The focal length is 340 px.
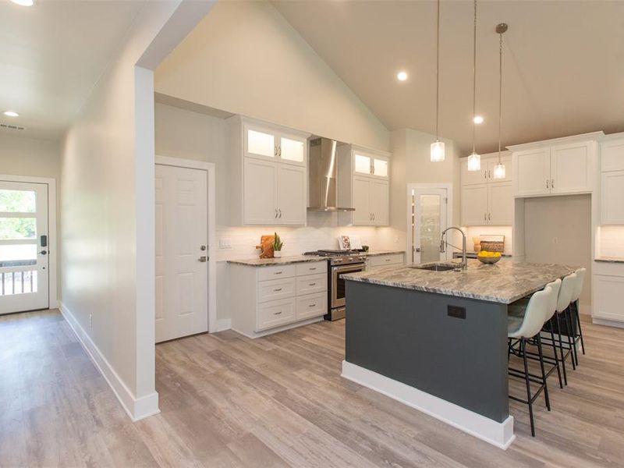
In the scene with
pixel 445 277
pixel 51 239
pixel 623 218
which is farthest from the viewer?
pixel 51 239

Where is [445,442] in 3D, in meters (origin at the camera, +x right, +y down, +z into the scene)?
(0.83, 1.29, 2.14)

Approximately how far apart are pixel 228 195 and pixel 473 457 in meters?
3.64

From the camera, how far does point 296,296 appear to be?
14.8 ft

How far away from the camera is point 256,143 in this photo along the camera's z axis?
463 cm

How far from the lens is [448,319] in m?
2.39

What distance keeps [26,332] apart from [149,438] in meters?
3.39

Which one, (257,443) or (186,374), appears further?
(186,374)

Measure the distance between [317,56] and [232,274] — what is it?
138 inches

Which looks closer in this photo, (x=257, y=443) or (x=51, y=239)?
(x=257, y=443)

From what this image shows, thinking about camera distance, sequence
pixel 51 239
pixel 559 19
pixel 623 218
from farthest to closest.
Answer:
1. pixel 51 239
2. pixel 623 218
3. pixel 559 19

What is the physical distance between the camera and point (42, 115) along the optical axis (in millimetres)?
4329

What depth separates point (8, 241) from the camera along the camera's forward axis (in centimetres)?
519

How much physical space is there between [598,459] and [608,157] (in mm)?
4354

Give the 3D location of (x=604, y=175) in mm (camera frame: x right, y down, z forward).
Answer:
(4019, -800, 4801)

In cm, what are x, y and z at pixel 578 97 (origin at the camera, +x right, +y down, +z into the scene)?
(350, -179, 458)

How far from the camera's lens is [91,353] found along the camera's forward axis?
3.53 m

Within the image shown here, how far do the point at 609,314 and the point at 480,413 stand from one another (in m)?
3.72

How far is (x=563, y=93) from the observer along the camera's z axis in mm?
4557

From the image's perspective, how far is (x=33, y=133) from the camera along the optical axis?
5131mm

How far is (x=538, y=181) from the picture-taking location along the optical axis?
17.1ft

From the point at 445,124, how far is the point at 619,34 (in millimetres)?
2408

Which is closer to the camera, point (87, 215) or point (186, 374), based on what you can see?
point (186, 374)
